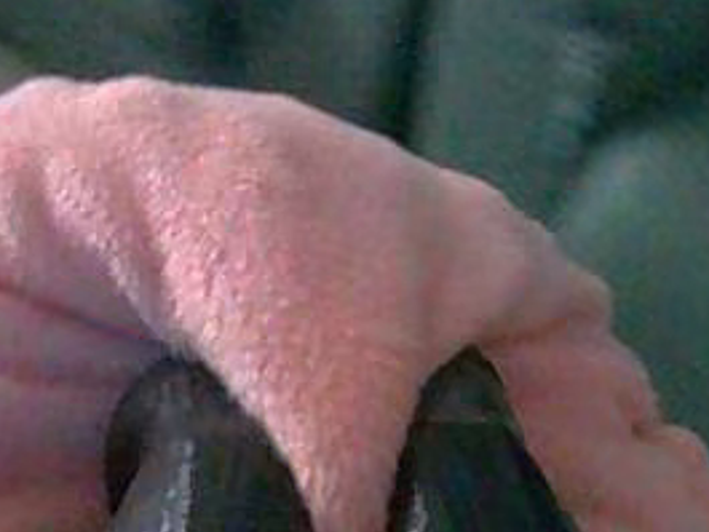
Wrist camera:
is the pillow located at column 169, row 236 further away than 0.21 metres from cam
No

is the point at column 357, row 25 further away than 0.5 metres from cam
Yes

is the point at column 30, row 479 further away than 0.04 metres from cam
Yes

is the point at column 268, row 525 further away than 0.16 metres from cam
No

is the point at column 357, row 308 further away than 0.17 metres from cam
No

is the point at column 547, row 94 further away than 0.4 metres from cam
Yes

